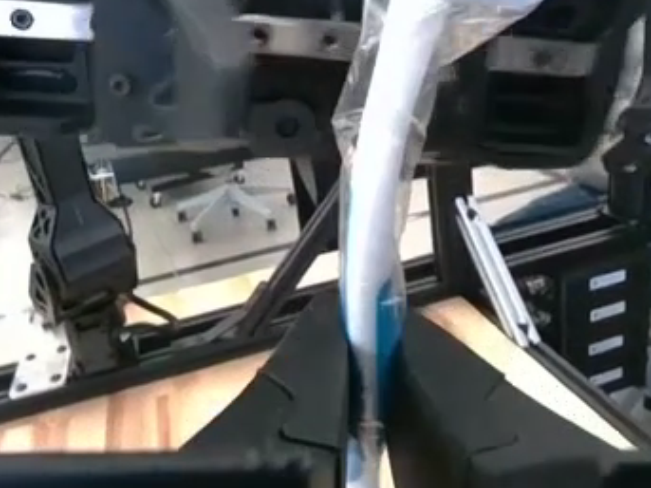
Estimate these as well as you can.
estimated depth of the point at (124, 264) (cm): 52.4
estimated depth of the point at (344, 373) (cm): 7.8
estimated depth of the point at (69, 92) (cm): 17.0
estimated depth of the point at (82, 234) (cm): 50.2
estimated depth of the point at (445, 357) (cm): 8.2
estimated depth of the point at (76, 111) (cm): 16.9
